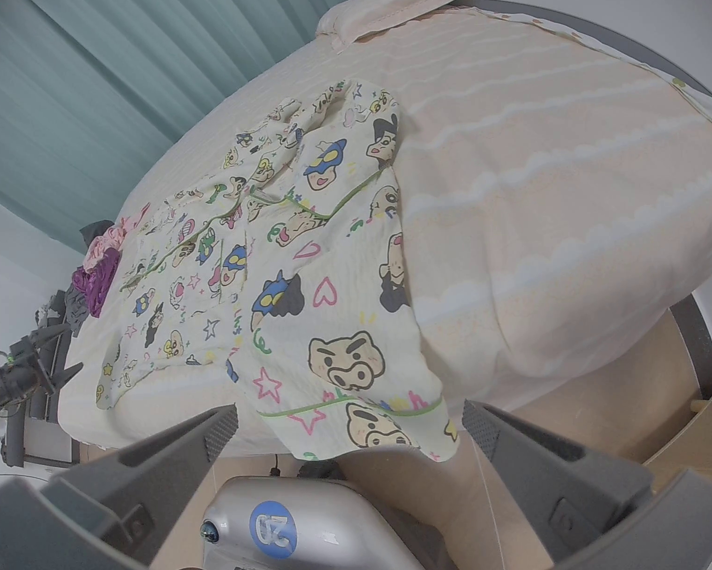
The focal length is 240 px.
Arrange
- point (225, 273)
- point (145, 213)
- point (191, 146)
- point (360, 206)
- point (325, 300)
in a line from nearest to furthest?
point (325, 300)
point (360, 206)
point (225, 273)
point (145, 213)
point (191, 146)

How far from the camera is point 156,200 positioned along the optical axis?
0.59m

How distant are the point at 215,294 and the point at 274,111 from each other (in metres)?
0.42

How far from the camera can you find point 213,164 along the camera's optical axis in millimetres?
447

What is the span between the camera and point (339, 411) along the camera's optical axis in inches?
5.77

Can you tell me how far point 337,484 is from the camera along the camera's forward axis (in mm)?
299

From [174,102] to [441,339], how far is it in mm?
1884

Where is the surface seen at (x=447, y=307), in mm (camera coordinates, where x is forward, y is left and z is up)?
(144, -56, -14)

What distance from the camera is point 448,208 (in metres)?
0.17

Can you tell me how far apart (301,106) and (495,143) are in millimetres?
367

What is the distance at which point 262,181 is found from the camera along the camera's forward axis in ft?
0.93

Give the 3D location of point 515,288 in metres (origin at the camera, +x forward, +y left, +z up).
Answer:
(0.134, -0.099, -0.002)

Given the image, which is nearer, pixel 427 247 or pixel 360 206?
pixel 427 247

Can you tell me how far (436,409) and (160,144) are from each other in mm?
2033

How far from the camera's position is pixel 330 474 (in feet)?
1.37

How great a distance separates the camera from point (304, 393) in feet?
0.49

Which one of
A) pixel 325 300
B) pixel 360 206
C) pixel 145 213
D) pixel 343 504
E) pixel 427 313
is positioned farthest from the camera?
pixel 145 213

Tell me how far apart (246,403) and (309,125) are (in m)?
0.33

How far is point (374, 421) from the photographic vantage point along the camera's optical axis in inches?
5.70

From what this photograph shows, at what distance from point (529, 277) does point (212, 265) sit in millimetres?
307

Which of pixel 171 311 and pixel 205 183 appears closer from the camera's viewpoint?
pixel 171 311

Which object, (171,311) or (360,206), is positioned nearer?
(360,206)

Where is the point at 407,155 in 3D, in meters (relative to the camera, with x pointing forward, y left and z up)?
(0.209, -0.049, 0.121)
